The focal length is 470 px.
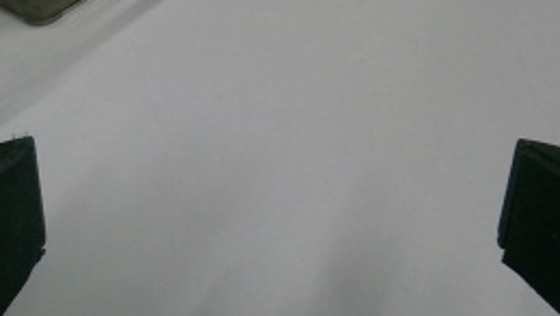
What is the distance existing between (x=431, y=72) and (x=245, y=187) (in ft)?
0.377

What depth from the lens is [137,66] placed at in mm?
209

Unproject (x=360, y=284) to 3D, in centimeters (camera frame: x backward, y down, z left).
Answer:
(-16.0, 4.1, -2.5)

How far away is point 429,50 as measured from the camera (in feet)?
0.798

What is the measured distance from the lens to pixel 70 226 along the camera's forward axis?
15.6 cm

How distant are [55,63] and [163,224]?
0.323ft

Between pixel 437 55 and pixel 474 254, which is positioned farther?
pixel 437 55

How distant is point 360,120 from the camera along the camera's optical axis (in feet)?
0.677

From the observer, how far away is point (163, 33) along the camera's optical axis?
225 mm

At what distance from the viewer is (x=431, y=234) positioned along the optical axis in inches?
6.91

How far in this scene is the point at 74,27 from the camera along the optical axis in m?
0.219

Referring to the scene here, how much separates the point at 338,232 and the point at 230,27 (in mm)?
122

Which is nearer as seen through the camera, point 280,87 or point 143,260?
point 143,260

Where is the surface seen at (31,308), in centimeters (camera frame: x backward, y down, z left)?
(-13.8, 4.6, 7.5)

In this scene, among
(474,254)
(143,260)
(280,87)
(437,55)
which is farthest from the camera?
(437,55)

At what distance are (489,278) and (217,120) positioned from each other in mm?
114

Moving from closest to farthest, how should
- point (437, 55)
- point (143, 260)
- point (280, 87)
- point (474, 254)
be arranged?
point (143, 260) < point (474, 254) < point (280, 87) < point (437, 55)

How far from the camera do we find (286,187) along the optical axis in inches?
7.05

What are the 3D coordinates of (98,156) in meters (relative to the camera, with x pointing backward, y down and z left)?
(-0.175, 0.000, 0.070)

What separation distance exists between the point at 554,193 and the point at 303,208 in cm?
10.2

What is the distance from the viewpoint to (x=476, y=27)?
262 mm

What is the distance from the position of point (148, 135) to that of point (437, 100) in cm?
13.1

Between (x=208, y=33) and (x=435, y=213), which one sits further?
(x=208, y=33)
